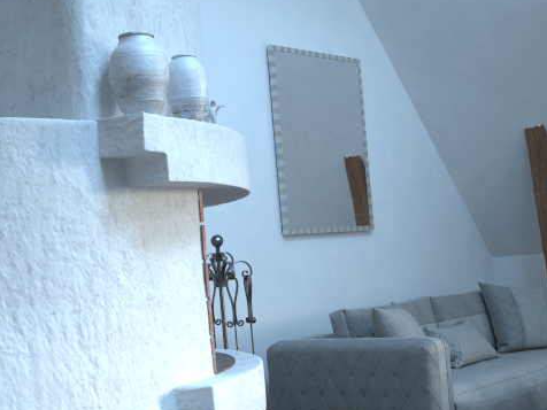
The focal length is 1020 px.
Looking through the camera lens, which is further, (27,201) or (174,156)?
(174,156)

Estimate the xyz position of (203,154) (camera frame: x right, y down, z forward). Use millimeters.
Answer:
(-250, -180, 3663)

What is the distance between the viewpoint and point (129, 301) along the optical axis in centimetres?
346

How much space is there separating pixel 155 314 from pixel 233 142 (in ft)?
2.59

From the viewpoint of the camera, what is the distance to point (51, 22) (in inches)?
139

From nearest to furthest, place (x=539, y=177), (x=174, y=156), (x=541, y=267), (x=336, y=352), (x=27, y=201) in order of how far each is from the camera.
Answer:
(x=27, y=201), (x=174, y=156), (x=336, y=352), (x=539, y=177), (x=541, y=267)

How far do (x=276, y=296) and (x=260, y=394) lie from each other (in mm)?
2208

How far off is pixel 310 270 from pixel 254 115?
1064 millimetres

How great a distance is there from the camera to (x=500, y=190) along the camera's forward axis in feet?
25.8

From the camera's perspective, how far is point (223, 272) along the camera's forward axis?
5365 millimetres

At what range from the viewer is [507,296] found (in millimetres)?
6805

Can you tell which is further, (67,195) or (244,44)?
(244,44)

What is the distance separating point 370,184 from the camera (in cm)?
714

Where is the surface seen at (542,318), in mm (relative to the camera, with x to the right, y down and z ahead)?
(1792, 758, 6781)

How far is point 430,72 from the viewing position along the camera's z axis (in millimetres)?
7395

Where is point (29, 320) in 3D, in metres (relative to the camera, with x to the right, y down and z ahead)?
(-0.76, 0.36, 3.16)

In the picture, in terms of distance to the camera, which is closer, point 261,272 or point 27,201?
point 27,201

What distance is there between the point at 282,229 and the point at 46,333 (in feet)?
10.7

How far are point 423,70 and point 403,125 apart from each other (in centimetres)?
42

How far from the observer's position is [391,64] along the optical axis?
7488mm

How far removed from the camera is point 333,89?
6.86 meters

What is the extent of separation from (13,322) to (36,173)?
0.48 metres

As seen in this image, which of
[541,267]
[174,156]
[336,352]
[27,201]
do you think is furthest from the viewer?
[541,267]
